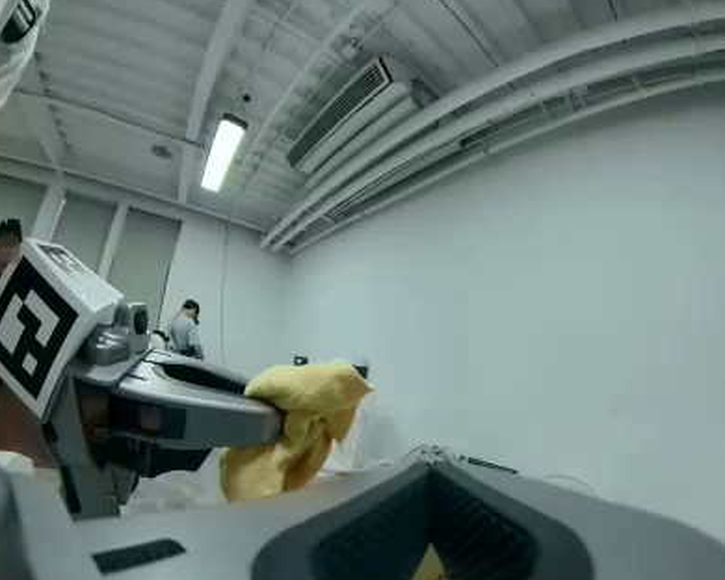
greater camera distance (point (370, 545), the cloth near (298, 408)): the cloth near (298, 408)
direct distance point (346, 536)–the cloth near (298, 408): 12.1 centimeters
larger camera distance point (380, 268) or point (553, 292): point (380, 268)
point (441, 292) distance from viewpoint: 164.7 centimeters
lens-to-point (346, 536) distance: 5.7 centimeters
